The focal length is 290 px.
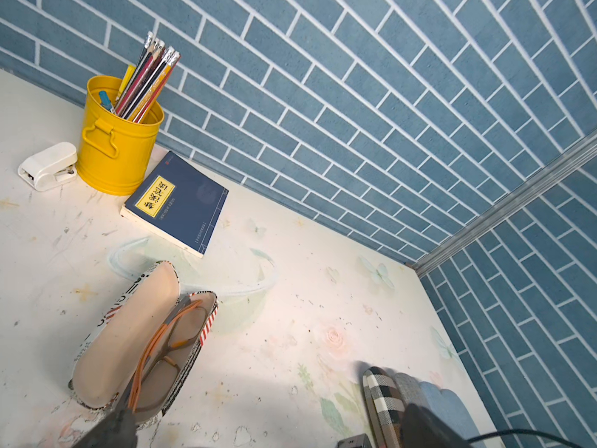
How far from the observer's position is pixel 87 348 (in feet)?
0.719

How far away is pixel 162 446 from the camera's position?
0.800ft

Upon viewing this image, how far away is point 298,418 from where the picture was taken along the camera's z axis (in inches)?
14.00

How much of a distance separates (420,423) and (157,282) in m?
0.308

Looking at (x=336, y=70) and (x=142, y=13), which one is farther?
(x=336, y=70)

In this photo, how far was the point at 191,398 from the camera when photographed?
28.8 cm

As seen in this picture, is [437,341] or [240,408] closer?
[240,408]

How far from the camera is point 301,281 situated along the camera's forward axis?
1.773 ft

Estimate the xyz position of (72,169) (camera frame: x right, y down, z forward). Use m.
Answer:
(-0.314, -0.070, 0.370)

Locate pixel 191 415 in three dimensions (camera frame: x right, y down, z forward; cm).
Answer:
(-11.4, 19.1, 27.8)

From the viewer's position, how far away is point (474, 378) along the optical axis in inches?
29.81

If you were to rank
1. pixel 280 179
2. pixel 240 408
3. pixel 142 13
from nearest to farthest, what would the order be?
pixel 240 408 < pixel 142 13 < pixel 280 179

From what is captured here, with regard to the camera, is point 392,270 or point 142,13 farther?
point 392,270

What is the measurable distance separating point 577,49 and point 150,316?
32.92 inches

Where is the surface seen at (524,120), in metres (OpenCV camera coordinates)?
(0.473, -0.201, 0.689)

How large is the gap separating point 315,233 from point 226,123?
0.984 ft

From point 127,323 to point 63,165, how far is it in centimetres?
21.9

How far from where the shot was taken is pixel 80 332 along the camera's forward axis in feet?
0.861

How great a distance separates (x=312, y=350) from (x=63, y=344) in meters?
0.331

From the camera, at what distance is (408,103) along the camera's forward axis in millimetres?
620

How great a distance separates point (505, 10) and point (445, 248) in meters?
0.549

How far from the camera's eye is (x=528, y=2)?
0.547m

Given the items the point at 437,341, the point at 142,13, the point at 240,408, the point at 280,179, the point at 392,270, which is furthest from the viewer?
the point at 392,270
